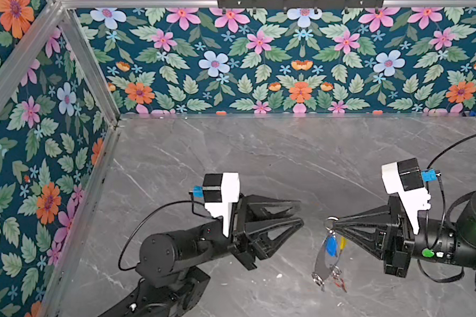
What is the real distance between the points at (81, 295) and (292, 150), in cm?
64.8
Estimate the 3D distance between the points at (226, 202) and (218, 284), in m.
0.452
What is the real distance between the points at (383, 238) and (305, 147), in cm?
64.1
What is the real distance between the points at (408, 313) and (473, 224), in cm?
49.2
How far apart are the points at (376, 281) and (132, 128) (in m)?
0.840
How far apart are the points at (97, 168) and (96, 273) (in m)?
0.362
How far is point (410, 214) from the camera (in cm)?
49.6
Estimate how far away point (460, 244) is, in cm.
50.1
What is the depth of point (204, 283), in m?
0.605
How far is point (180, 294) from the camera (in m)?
0.574
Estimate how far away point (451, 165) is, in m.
1.114
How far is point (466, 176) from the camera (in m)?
1.093
